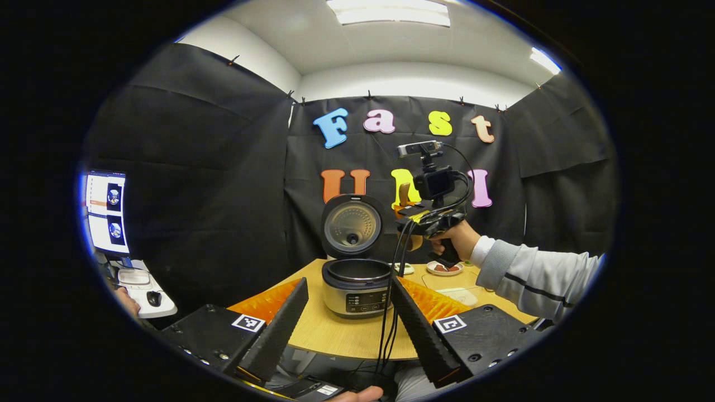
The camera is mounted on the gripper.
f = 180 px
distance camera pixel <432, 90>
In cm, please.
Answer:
Close to 132.9 centimetres.
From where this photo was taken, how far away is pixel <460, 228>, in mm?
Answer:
274 millimetres or so.
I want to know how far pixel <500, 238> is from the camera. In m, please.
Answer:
Its depth is about 0.923 metres.
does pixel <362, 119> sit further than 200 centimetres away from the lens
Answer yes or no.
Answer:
No
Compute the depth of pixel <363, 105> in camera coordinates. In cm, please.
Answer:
About 127.5 centimetres from the camera.
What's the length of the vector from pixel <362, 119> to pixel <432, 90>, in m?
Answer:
Approximately 0.884 metres.
